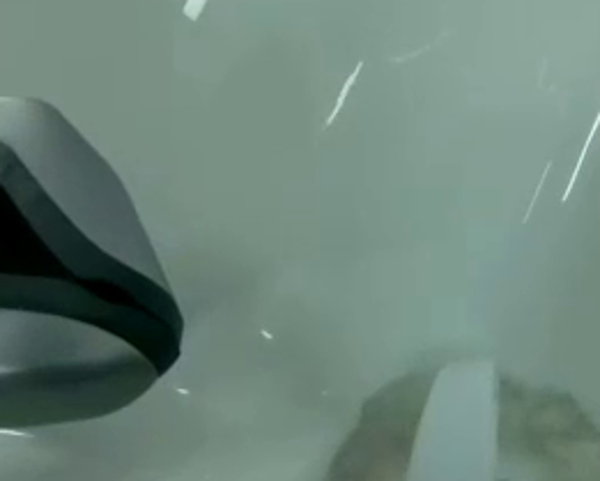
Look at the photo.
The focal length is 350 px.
Q: Report the depth value at the spot at (571, 233).
A: approx. 120 millimetres
Q: What's the distance to the spot at (564, 270) from the camera position?
A: approx. 118 millimetres
Q: depth from camera for the spot at (396, 261)
A: approx. 151 millimetres
Q: What's the distance from my viewpoint to the spot at (300, 33)?
A: approx. 168 millimetres
Q: Find the depth of the spot at (557, 215).
A: approx. 124 millimetres
Q: Estimate depth: the spot at (394, 376).
A: approx. 144 millimetres
Q: So how far away from us is the spot at (371, 143) in this picture?
A: approx. 161 millimetres
